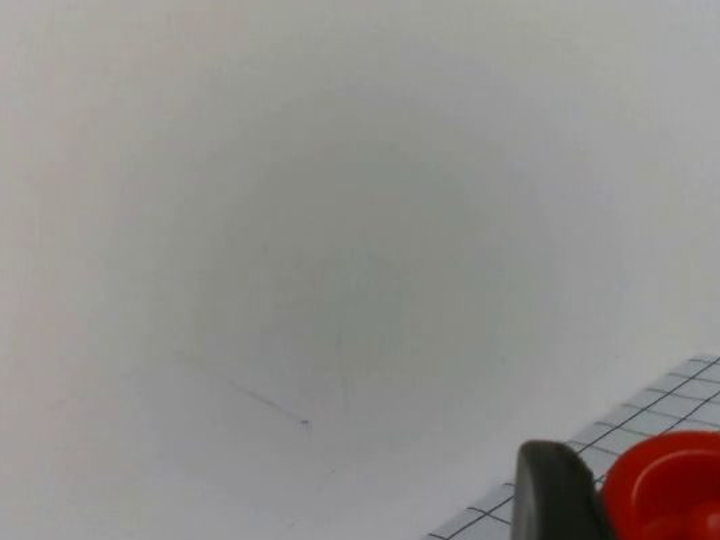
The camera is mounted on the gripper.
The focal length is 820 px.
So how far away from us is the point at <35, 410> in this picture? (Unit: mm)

The point at <35, 410> sits about 422 mm away.

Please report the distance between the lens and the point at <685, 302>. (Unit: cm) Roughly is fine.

Somewhere near 82 cm.

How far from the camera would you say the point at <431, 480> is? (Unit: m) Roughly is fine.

Estimated at 0.61 m.

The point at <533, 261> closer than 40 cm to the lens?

No

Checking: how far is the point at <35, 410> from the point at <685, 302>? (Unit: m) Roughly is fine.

approx 0.63 m

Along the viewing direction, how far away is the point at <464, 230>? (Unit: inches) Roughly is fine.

It's 24 in away.

